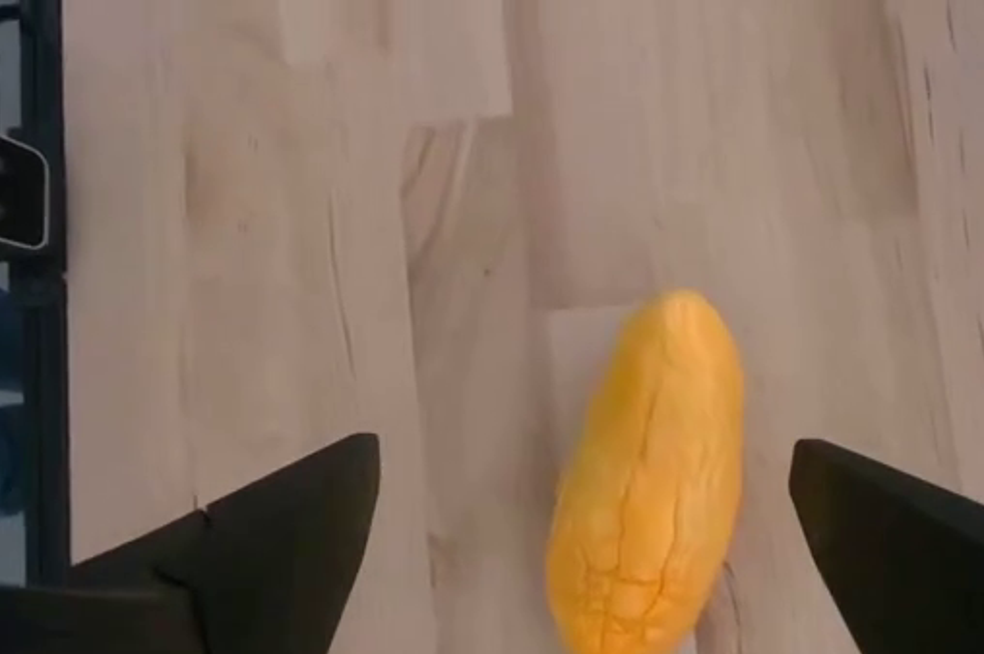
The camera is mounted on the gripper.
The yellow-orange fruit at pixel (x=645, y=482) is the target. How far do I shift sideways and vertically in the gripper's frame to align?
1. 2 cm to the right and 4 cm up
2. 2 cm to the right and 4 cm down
2.

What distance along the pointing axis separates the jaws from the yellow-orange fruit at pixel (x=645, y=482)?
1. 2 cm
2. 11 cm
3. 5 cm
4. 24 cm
3.

